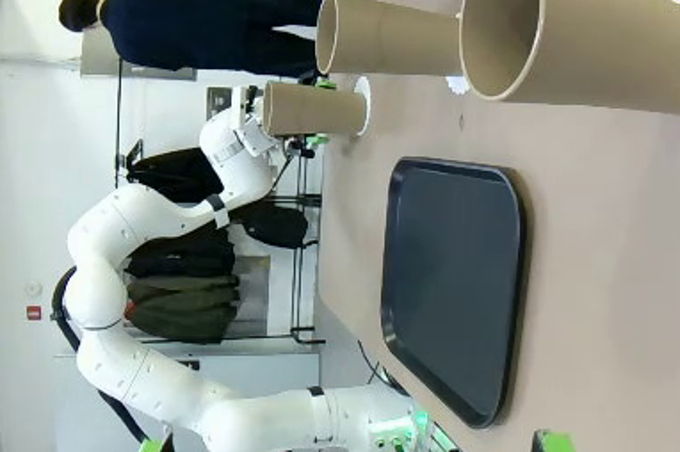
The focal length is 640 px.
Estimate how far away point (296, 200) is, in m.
4.489
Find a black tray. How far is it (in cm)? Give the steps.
Pixel: (454, 217)
Endpoints: (445, 403), (459, 165)
Size in the image = √((459 − 445)² + (403 − 165)²) = 238 px
Physical size ≈ 26.7 cm
Distance from the camera = focal length × physical size / size in the image = 640 × 26.7 / 238 = 71.8 cm
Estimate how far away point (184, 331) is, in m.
4.279
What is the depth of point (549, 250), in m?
0.535
